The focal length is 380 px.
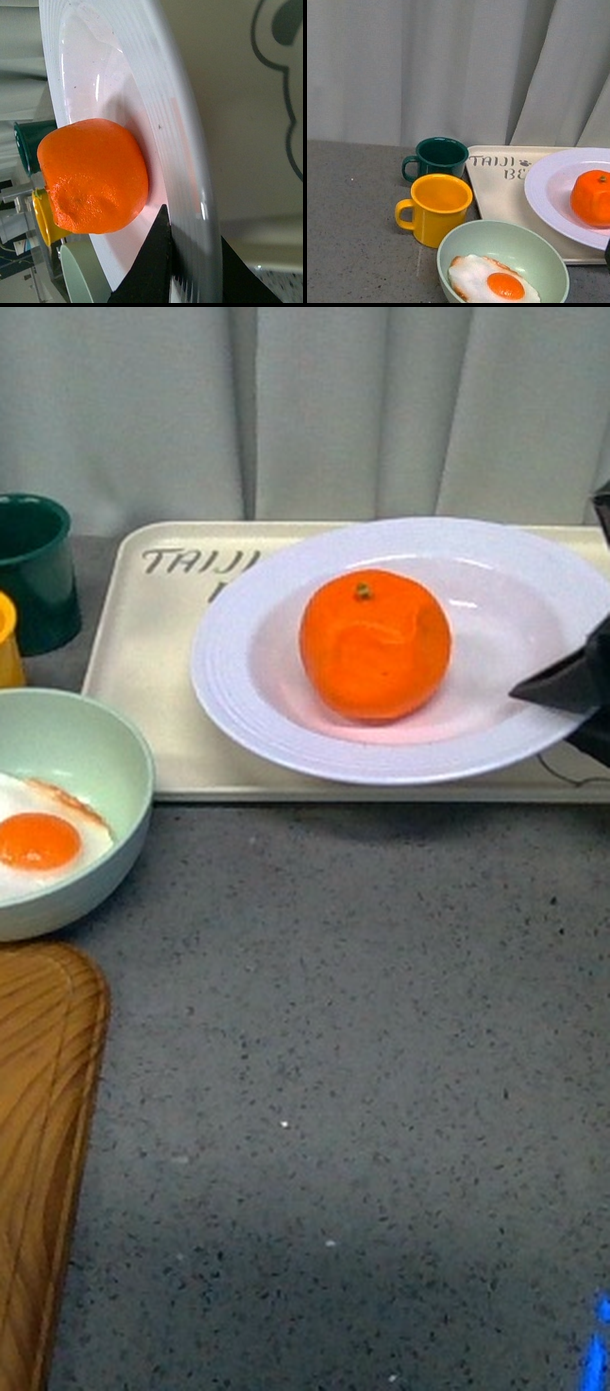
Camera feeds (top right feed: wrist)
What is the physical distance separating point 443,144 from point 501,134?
15.0cm

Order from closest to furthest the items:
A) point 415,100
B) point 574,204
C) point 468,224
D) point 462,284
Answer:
point 462,284, point 468,224, point 574,204, point 415,100

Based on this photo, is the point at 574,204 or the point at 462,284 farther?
the point at 574,204

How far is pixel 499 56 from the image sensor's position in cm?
60.5

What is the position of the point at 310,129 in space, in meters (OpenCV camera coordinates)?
(-0.270, -0.040, 0.661)

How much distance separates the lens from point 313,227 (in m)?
0.477

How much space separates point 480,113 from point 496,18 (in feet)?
0.516

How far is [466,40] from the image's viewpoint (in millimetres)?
596

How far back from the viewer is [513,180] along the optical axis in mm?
632

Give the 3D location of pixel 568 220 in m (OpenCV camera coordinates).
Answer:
(0.151, 0.096, 0.540)

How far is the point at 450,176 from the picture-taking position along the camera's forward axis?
0.498 meters

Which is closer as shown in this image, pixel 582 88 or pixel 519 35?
pixel 519 35

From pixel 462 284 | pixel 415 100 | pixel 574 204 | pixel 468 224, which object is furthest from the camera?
pixel 415 100

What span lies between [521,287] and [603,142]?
15.57 inches

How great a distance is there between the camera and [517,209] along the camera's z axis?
0.568m

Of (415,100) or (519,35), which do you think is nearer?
(519,35)

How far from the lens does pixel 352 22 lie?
1.850 feet

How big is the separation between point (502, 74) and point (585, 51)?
0.132 meters

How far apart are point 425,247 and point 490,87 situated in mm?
292

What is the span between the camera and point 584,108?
27.03 inches

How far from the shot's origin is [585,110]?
27.14 inches

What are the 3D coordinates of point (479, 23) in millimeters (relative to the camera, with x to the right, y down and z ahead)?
(29, -191, 578)

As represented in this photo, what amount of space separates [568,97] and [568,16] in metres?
0.136
